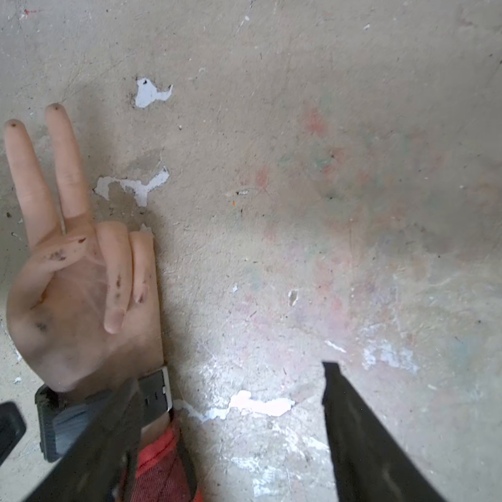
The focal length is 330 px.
Does the black rubbery-strapped watch lie on the left-hand or right-hand side of the gripper?
left
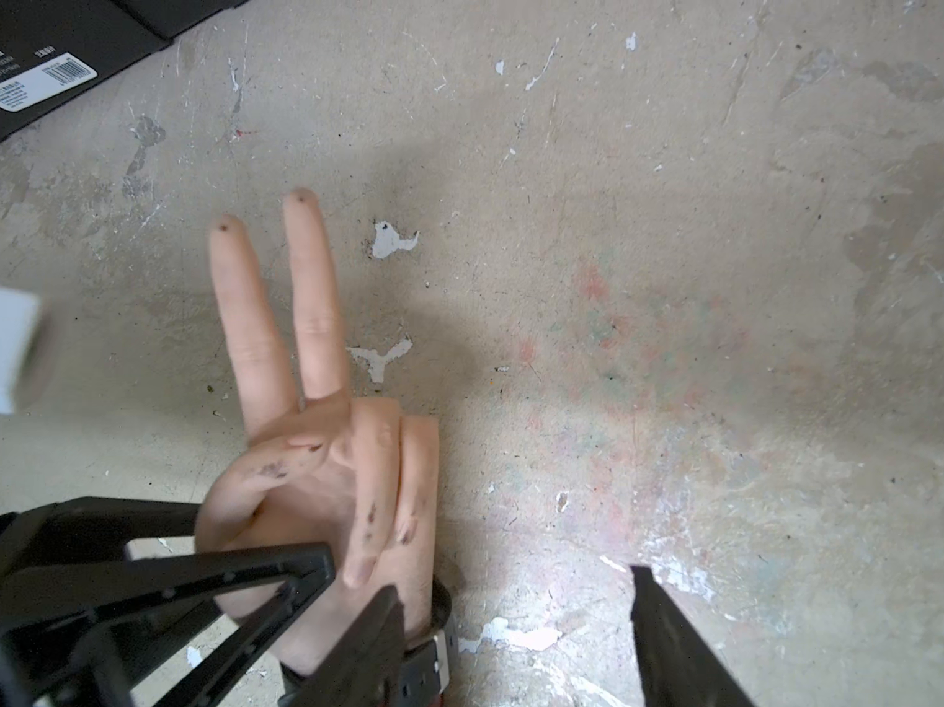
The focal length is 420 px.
Does the black rubbery-strapped watch seen at (425, 659) lie on the left-hand or right-hand side of the gripper?
left
